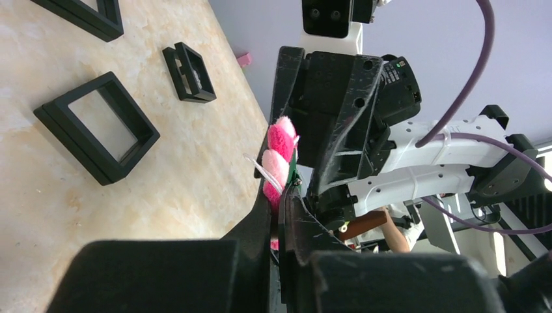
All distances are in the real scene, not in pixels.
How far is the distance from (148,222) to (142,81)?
15.3 centimetres

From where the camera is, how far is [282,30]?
0.659 m

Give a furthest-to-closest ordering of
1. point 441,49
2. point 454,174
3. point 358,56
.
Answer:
1. point 441,49
2. point 454,174
3. point 358,56

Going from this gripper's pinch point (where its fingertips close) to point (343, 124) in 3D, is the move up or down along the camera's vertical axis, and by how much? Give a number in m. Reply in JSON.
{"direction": "up", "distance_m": 0.043}

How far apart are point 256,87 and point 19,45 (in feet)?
1.855

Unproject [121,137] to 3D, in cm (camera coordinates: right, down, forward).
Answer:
(-14.2, -1.7, 24.9)

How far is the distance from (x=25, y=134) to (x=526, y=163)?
545mm

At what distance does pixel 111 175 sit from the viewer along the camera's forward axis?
0.693 ft

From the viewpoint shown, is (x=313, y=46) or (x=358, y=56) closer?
(x=358, y=56)

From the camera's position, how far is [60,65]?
0.710ft

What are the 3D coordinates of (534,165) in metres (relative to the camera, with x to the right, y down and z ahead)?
(0.348, 0.012, 0.381)

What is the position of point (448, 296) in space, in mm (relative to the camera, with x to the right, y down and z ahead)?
(19, 16, 31)

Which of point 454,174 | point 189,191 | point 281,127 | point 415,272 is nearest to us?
point 415,272

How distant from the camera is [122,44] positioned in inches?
11.42

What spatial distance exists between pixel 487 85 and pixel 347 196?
513 millimetres

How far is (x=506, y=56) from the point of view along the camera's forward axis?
0.652 meters

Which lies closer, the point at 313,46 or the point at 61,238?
the point at 61,238

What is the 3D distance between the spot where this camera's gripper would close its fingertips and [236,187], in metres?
0.298

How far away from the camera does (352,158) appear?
0.779 feet

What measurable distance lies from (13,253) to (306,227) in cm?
16.9

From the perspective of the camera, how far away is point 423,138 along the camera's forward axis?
373mm

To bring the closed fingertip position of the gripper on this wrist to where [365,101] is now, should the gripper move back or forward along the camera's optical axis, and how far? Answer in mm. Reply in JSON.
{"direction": "forward", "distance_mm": 62}

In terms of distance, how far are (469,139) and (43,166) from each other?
18.28 inches

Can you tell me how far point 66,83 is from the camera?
0.707 feet

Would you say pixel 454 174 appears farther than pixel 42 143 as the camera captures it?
Yes

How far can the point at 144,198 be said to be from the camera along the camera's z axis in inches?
10.04

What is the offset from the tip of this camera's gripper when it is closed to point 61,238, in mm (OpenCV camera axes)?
(-140, 33, 28)
